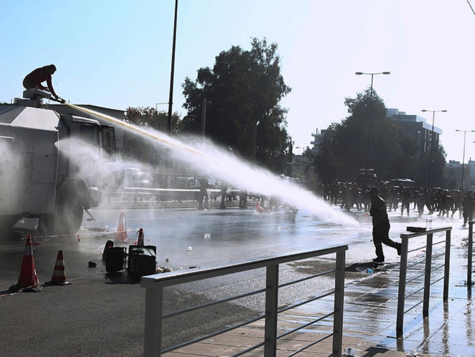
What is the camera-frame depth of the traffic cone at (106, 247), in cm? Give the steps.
Opposite edges: (113, 241), (101, 259)
Physical size across the view ≈ 37.3 cm
Apparent size = √((113 - 101)² + (259 - 241)²) = 22 px
Focal length ≈ 660 px
Depth = focal length × physical size / apparent size = 660 × 37.3 / 22 = 1119.0 cm
